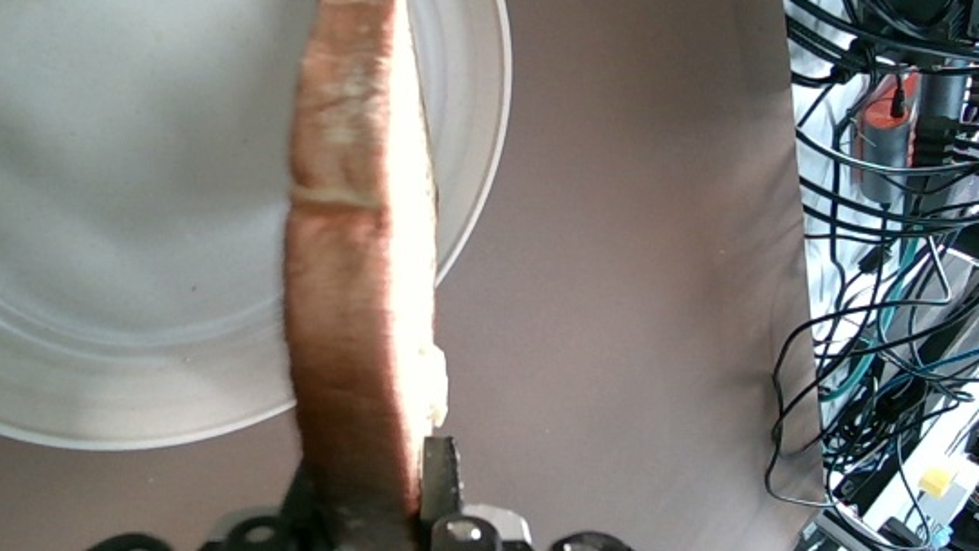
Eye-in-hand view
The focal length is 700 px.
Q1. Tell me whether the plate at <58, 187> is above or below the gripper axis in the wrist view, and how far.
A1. Approximately 2.6 inches up.

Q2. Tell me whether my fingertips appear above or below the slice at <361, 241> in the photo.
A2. In the photo, the fingertips are below the slice at <361, 241>.

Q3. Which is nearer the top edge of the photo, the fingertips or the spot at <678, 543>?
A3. The fingertips are nearer the top of the photo than the spot at <678, 543>.

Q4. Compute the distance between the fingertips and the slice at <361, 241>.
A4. About 3.6 inches.

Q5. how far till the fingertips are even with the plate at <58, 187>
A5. It's 1.4 inches.

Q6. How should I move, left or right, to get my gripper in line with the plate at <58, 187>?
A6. Pretty sure it's left.

